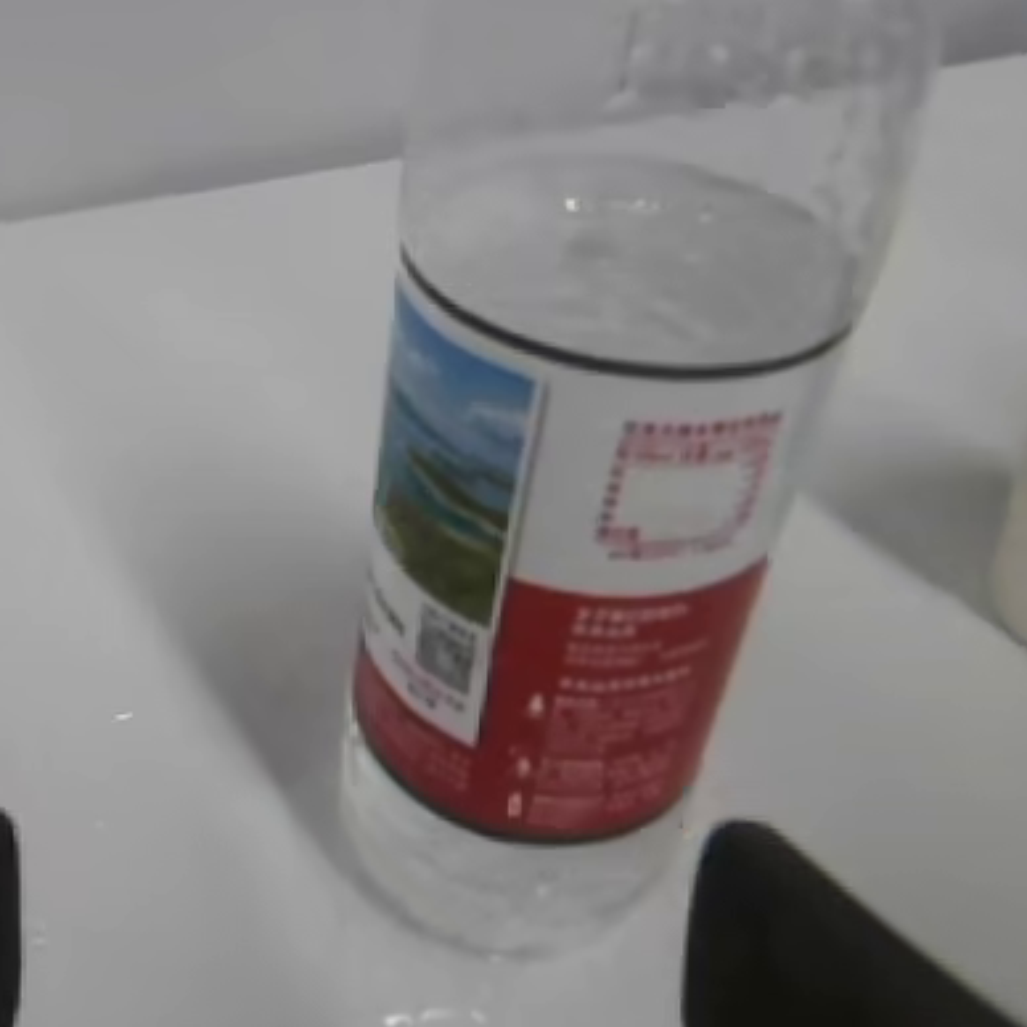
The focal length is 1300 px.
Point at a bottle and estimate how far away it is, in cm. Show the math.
Position in the image: (517, 713)
Edge pixels: (384, 412), (800, 455)
Apparent size = sqrt((800 - 384)^2 + (455 - 412)^2) = 418 px
Physical size ≈ 5.6 cm
Distance from the camera = focal length * physical size / apparent size = 1300 * 5.6 / 418 = 17.4 cm
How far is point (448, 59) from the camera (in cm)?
52.1
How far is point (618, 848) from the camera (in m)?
0.205
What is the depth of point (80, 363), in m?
0.381
